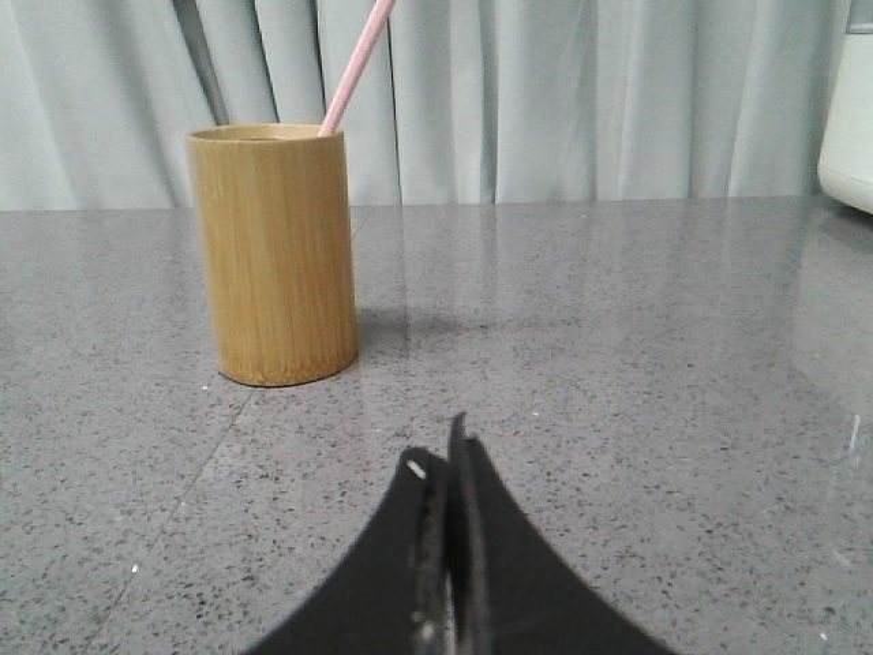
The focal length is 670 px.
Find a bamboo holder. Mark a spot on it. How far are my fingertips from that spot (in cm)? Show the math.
Where the fingertips would meet: pixel (449, 496), depth ≈ 11.7 cm
Bamboo holder: pixel (276, 253), depth ≈ 33.7 cm
Ahead = object depth − fingertip depth = 33.7 − 11.7 = 22.0 cm
Right of the fingertips ≈ -8.1 cm
Down from the fingertips ≈ -6.1 cm
Distance = √(ahead² + right² + down²) = √(22.0² + (-8.1)² + (-6.1)²) = 24.2 cm
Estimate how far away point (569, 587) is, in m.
0.072
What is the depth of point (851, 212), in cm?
66.8
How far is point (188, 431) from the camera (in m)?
0.325
